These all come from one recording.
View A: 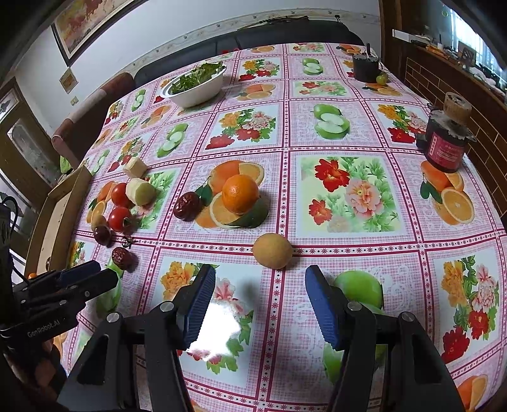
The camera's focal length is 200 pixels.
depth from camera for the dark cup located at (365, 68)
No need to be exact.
around 26 cm

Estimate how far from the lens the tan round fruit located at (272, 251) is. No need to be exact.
around 13 cm

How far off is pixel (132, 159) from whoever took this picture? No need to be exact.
around 24 cm

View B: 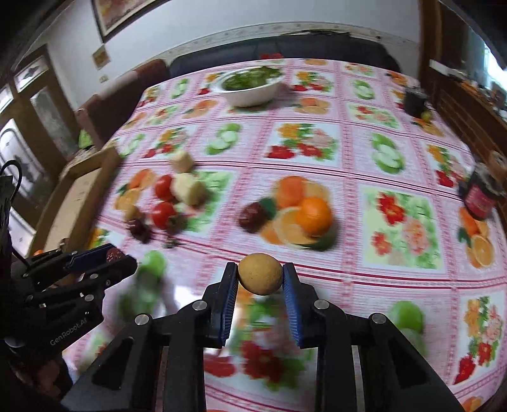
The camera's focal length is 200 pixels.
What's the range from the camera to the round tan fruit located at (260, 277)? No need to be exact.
around 11 cm

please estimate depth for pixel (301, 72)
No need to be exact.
around 38 cm

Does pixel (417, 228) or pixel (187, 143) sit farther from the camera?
pixel (187, 143)

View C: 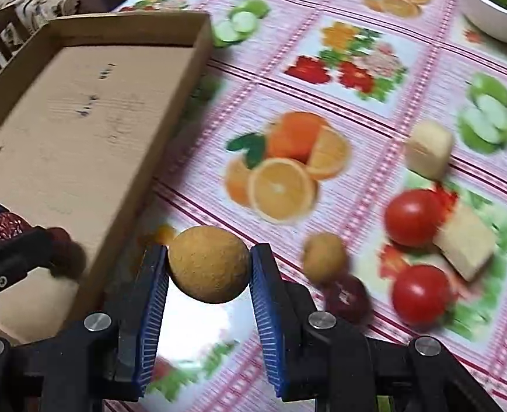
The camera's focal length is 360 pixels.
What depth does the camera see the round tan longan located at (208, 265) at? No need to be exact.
around 11 cm

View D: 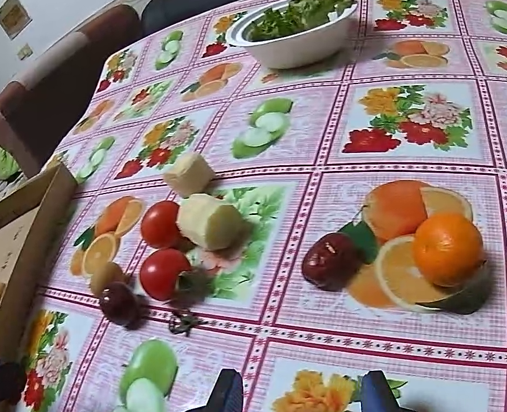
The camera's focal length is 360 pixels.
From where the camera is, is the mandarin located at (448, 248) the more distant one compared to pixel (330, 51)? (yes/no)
no

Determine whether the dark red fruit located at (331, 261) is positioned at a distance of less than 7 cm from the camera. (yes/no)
no

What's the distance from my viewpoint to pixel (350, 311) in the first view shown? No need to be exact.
around 7 cm

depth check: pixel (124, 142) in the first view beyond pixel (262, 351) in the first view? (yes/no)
yes

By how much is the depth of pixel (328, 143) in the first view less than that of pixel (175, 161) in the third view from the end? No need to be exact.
3 cm

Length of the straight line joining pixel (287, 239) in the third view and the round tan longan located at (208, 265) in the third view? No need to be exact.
around 11 cm

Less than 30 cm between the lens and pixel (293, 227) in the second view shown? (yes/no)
yes

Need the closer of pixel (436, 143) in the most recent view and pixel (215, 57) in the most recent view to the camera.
pixel (436, 143) in the most recent view

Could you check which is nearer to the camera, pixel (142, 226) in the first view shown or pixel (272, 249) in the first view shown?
pixel (272, 249) in the first view shown

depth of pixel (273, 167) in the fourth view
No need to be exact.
around 26 cm

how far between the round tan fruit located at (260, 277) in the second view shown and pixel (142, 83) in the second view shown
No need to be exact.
around 185 cm

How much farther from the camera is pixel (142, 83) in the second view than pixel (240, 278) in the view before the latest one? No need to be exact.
102 cm

